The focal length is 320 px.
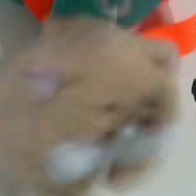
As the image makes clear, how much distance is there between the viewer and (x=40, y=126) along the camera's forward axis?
0.108m

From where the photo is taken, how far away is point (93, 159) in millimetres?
106

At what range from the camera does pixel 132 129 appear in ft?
0.368

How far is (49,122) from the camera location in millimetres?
107

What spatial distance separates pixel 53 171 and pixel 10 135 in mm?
20

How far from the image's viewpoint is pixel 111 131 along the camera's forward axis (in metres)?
0.109

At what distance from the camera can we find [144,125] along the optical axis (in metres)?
0.114

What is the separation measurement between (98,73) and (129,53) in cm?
1.5

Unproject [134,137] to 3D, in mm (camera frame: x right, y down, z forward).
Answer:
(12, 13, 113)

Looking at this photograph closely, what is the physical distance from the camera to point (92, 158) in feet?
0.347

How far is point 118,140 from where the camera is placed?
0.362 ft

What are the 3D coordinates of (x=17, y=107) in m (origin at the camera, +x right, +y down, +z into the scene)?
(-0.029, 0.003, 0.112)
